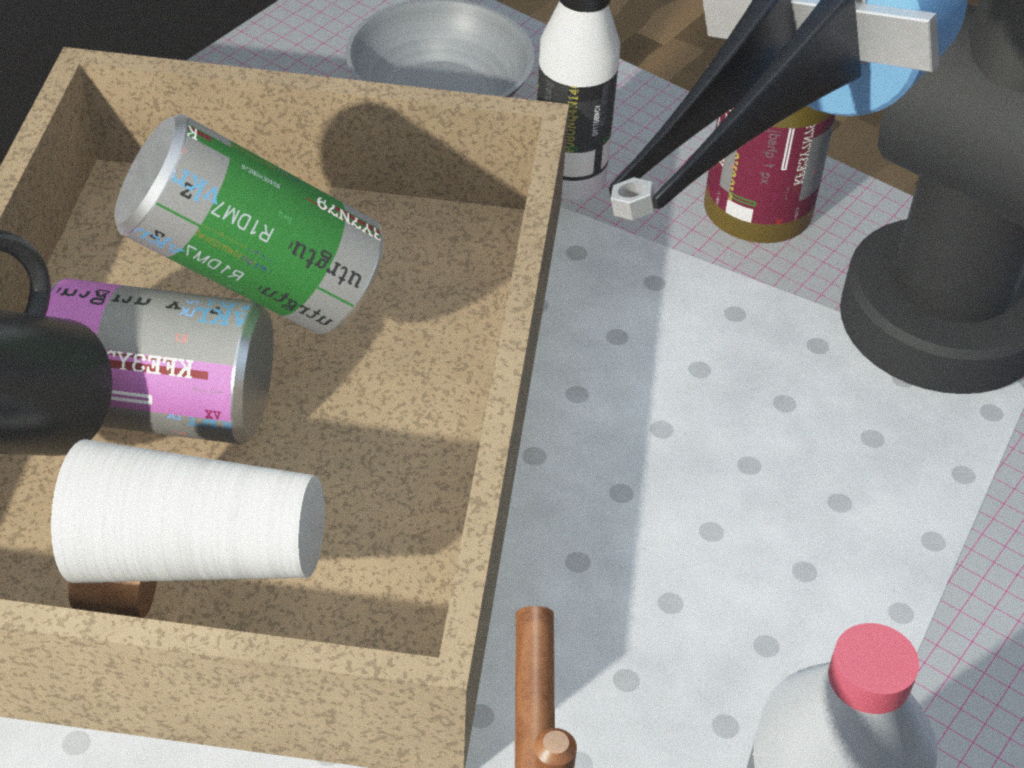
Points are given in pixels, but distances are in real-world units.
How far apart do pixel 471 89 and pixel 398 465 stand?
1.057 ft

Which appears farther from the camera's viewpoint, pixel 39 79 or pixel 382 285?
pixel 39 79

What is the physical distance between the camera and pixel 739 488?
87.6 centimetres

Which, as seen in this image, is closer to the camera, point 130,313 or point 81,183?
point 130,313

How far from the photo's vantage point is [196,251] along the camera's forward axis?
0.812m

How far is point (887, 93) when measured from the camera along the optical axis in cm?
60.1

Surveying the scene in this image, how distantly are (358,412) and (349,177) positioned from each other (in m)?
0.183

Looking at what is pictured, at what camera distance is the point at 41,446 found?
2.592ft

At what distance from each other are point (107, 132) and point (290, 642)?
16.82 inches

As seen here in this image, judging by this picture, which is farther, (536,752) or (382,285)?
(382,285)

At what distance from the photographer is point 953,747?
2.546ft

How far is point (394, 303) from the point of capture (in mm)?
955

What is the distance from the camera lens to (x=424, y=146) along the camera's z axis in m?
0.989

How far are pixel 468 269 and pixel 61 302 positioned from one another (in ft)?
0.799

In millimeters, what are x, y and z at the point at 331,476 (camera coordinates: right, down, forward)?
(-93, 48, 867)

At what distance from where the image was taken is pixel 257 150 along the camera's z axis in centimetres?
100.8

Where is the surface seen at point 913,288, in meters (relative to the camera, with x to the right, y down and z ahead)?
(0.220, -0.052, 0.919)

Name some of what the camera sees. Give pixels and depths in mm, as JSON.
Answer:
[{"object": "cup", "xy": [181, 518], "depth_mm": 731}, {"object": "bowl", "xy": [442, 48], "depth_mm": 1113}]
